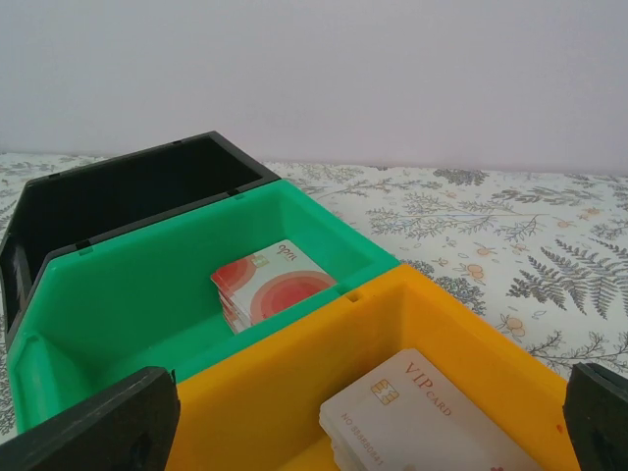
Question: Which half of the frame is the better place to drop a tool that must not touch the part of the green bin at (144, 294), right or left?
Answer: right

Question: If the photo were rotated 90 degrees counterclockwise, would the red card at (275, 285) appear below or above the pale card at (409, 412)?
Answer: below

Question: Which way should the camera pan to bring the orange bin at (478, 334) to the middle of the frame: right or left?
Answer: right

